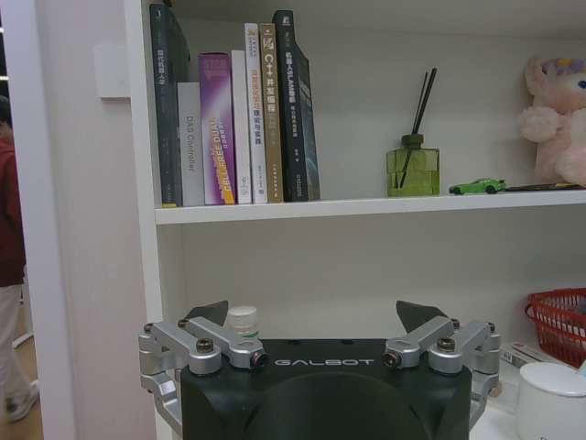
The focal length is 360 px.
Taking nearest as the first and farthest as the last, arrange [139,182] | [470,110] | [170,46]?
[139,182], [170,46], [470,110]

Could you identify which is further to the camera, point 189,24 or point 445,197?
point 189,24

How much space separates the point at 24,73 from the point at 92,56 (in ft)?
0.359

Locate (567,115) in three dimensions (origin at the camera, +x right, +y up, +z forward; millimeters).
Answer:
(531, 213, 695)

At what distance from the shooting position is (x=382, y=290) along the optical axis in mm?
737

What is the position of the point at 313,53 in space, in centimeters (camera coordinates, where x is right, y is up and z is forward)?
(3.5, 31.9, 67.1)

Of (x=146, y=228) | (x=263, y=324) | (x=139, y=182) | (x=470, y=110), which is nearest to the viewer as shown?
(x=139, y=182)

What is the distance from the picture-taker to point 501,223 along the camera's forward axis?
0.776 metres

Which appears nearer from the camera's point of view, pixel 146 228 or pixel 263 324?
pixel 146 228

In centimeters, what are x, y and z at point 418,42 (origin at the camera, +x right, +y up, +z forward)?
(24.6, 36.0, 70.8)

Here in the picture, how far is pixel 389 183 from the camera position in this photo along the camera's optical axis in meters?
0.706

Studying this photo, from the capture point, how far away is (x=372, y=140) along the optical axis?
0.708 metres

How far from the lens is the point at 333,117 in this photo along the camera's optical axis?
689mm

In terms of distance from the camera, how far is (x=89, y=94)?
617mm

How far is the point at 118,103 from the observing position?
2.053ft

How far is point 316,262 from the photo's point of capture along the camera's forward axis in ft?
2.319

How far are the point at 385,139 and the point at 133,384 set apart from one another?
0.674 metres

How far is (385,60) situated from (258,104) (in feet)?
1.162

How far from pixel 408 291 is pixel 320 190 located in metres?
0.284

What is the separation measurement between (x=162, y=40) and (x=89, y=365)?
57.0cm

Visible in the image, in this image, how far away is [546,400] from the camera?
18.15 inches

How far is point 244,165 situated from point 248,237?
21.7cm
